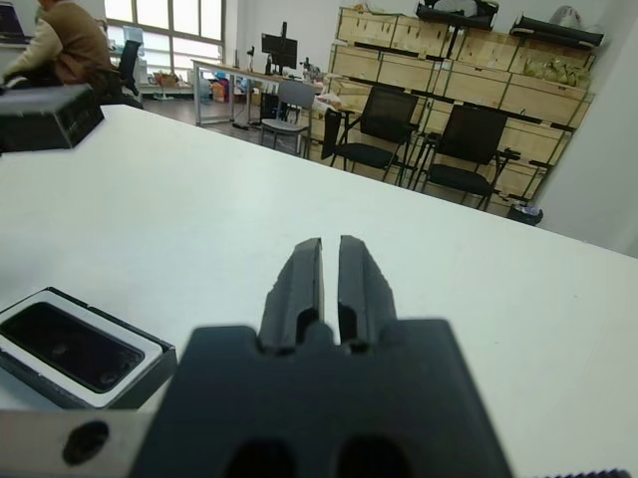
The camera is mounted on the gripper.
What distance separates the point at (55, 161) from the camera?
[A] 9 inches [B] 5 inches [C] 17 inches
C
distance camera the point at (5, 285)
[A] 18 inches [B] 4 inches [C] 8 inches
C
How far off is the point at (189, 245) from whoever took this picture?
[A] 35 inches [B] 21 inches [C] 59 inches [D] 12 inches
D
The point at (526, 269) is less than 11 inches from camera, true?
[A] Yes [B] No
B
